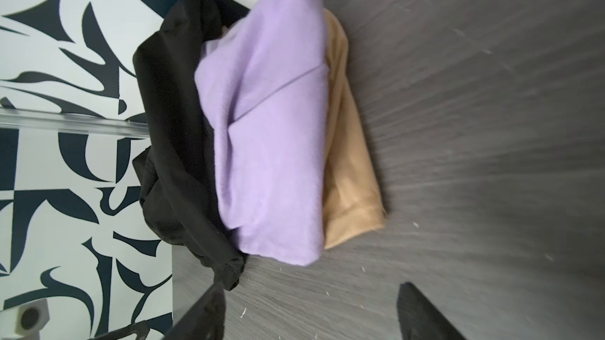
Which way in the image, up or down, should the robot move the black garment at <176, 165> to put it at the lavender cloth at <261, 80>?
Answer:
Up
For the tan garment at <353, 203> to reach the black garment at <176, 165>, which depth direction relative to the camera is needed: farther or closer?
Answer:
Farther
right or left: where does the lavender cloth at <261, 80> have to go to get to the tan garment at <353, 203>?
Answer:
Right
are the fingers sitting to the left of the black garment at <176, 165>?
Answer:
No
Up or down in the image: which way must the lavender cloth at <261, 80> move to reach the tan garment at <353, 203>?
Answer:
Down
Would the fingertips undershoot the level of the lavender cloth at <261, 80> were the gripper moved 8 cm forward along its axis?
Answer:
Yes
